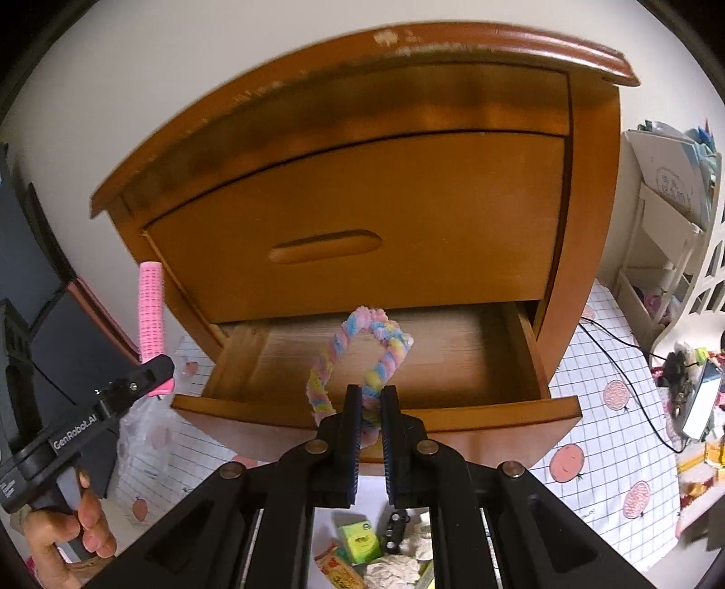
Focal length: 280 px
pixel (x=593, y=402) depth value (centimeters): 36.1
pixel (x=315, y=493)-to-pixel (x=520, y=418) depth gap (centimeters): 8.3
pixel (x=434, y=371)/pixel (x=155, y=157) closer to camera: pixel (x=155, y=157)
closer one (pixel (x=158, y=382), pixel (x=323, y=100)): pixel (x=323, y=100)
measured distance pixel (x=315, y=493) to pixel (x=593, y=402) (centimeters): 53.3
estimated 3D distance, pixel (x=520, y=418) to pixel (x=158, y=382) (centimeters): 23.9
